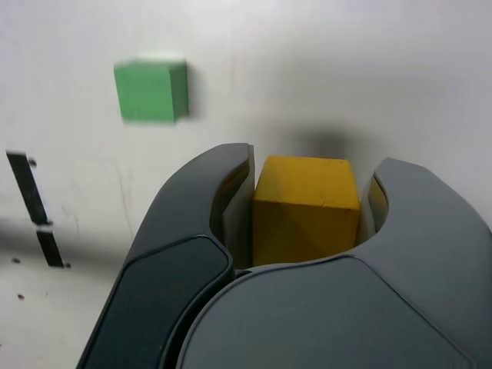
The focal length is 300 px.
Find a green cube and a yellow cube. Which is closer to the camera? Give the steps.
Green cube: at (152, 90), depth ≈ 20.9 cm
Yellow cube: at (307, 209), depth ≈ 11.0 cm
Depths: 11.0 < 20.9
Closer to the camera: yellow cube
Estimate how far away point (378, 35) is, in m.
0.211
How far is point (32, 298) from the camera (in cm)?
40.4
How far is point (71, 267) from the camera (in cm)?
36.7
